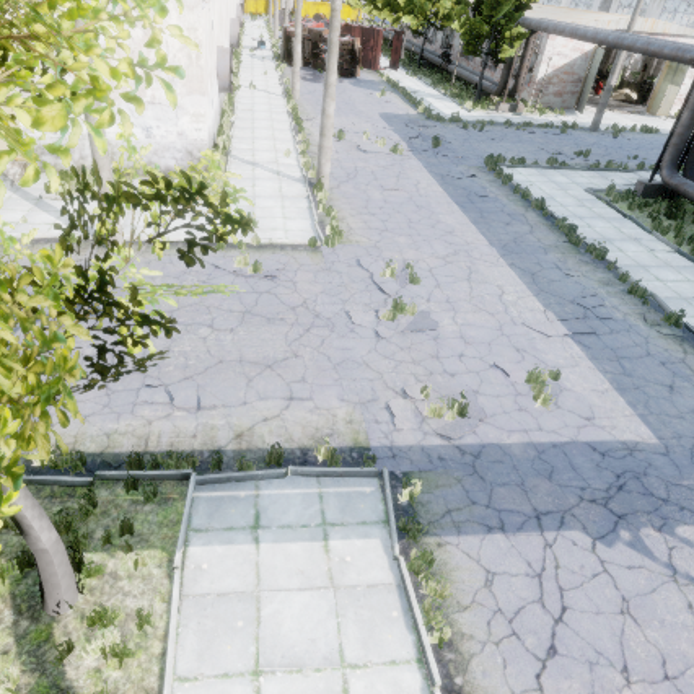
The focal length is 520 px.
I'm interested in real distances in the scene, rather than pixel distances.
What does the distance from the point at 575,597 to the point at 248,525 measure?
469 centimetres

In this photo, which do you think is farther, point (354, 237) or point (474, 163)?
point (474, 163)

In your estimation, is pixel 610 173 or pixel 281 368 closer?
pixel 281 368

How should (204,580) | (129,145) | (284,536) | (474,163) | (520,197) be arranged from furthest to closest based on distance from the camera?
(474,163) > (520,197) > (284,536) > (204,580) > (129,145)

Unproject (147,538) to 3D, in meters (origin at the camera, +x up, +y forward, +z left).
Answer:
(-2.74, 7.23, 2.86)

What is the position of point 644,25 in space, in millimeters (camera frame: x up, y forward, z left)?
(21257, 36238, -19554)

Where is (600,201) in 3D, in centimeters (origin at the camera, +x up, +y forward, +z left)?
(589, 2197, -1021)

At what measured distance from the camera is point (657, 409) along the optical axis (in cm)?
1099

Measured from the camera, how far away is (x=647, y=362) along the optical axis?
40.7ft

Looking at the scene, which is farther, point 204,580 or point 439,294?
point 439,294

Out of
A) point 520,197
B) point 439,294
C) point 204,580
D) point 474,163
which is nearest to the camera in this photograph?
point 204,580

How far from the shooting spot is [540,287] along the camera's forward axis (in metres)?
15.0

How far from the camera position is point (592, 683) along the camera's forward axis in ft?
21.0

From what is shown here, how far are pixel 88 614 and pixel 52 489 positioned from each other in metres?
2.24

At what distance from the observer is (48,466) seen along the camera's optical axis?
8.03 meters

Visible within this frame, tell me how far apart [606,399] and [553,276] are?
565 cm

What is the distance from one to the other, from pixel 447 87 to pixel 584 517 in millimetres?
40060

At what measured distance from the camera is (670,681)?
6.55 m

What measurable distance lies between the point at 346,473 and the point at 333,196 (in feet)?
44.1

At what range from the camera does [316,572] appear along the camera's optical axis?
713 centimetres

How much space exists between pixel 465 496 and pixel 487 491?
428mm

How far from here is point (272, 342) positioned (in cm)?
1148

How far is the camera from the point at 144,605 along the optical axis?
6463mm
